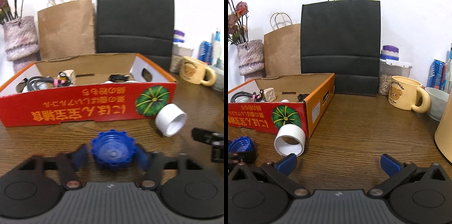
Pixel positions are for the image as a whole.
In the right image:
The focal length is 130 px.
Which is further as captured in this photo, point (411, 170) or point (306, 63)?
point (306, 63)

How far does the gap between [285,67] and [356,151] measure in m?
0.421

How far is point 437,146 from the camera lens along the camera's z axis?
0.184 m

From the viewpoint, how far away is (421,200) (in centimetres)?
3.9

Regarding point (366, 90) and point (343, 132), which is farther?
point (366, 90)

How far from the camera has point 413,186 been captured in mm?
52

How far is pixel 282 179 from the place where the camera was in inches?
2.45

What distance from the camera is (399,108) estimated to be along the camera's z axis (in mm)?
331

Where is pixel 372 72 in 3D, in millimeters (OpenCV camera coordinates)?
(98, -122, 374)

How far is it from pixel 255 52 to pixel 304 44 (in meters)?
0.247

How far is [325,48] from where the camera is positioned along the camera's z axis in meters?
0.366

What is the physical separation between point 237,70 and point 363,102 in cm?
74.1

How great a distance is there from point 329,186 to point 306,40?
0.406 meters

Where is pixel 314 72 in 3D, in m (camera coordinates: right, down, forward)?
(-0.083, -0.130, 0.404)

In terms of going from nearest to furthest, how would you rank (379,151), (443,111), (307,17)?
(379,151)
(443,111)
(307,17)

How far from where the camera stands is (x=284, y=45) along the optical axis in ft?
1.360

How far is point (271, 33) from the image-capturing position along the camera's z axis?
411 mm

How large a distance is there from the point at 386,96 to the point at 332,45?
242 millimetres

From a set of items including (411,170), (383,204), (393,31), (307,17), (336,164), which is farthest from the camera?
(393,31)

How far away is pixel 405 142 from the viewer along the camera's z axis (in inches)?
8.17

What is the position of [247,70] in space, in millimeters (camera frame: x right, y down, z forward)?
(-386, -185, 417)

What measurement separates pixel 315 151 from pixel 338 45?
0.315m

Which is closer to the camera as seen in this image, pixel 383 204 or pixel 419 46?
pixel 383 204
